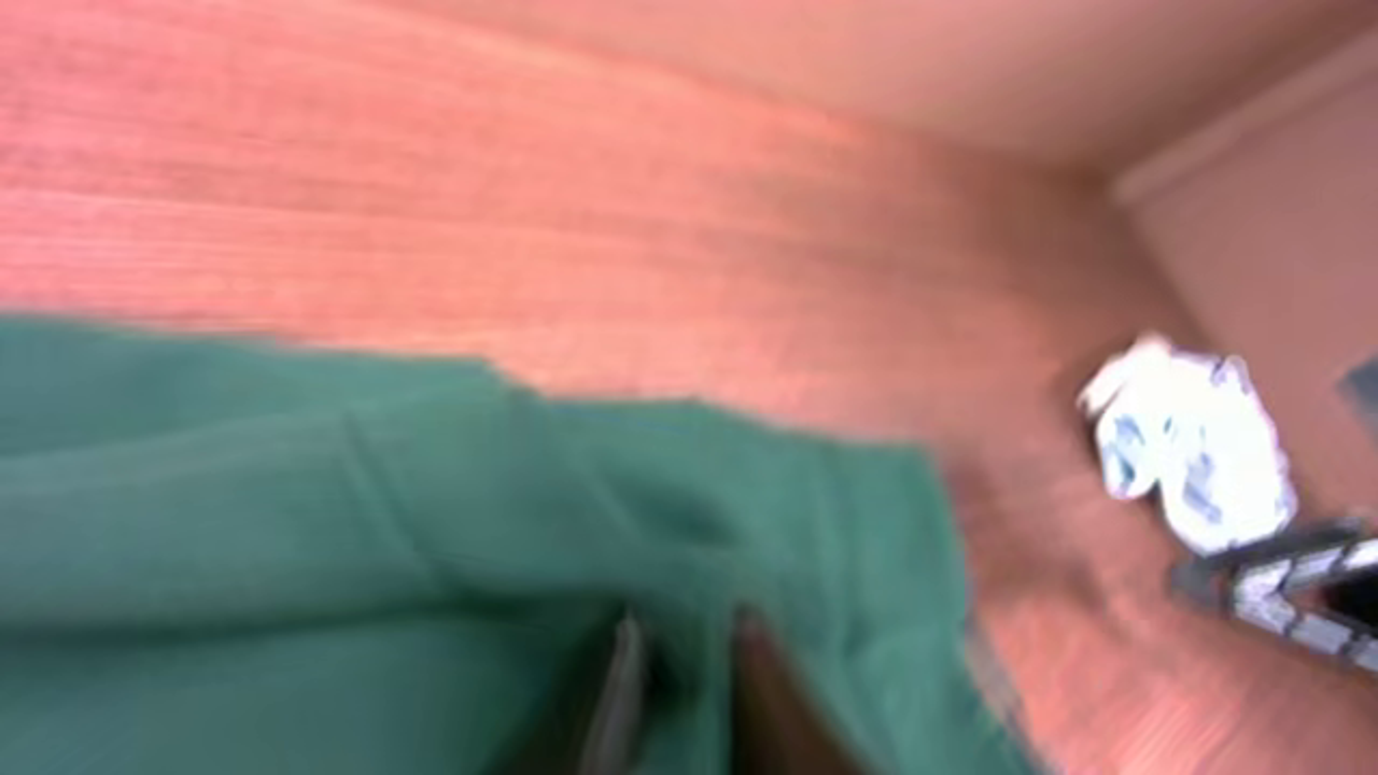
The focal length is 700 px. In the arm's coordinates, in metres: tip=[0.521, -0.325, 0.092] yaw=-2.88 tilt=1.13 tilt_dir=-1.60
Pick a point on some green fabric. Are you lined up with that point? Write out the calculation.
Green fabric: at (332, 537)
Going straight down, the gripper lands at: (472, 725)
Gap right in the picture ≈ -0.041 m
Gap up in the picture ≈ 0.035 m
Picture right, in the arm's axes = (cos(yaw), sin(yaw)) = (cos(-2.88), sin(-2.88)) = (-0.966, -0.259)
Picture up, in the arm's axes = (-sin(yaw), cos(yaw)) = (0.259, -0.966)
Move = gap right * picture right + gap up * picture up = -0.041 * (-0.966, -0.259) + 0.035 * (0.259, -0.966) = (0.049, -0.023) m
Goal = tip + move = (0.521, -0.325) + (0.049, -0.023) = (0.570, -0.348) m
Distance to move = sqrt(0.049^2 + (-0.023)^2) = 0.054 m
Lined up (within 0.02 m)? 0.054 >= 0.02, so no
